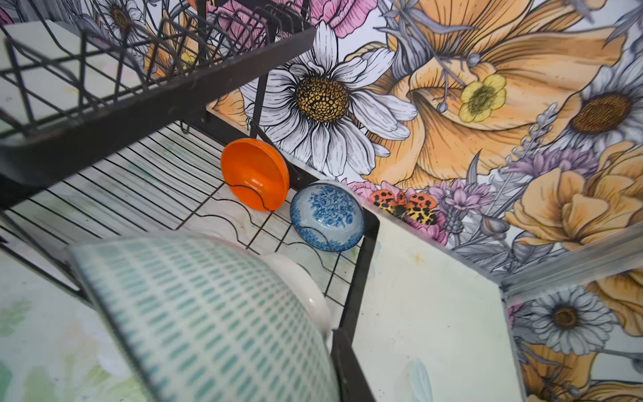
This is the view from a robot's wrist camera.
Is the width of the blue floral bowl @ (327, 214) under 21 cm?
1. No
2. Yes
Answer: 2
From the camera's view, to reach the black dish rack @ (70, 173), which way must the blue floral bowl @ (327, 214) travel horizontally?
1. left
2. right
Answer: 1
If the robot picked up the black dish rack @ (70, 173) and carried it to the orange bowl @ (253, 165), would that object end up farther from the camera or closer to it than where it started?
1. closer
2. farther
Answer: 2
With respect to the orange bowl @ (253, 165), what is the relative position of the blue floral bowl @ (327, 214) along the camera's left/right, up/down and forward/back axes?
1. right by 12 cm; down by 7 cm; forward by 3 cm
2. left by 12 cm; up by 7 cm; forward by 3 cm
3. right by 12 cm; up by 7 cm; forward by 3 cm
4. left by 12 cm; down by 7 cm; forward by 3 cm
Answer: 1
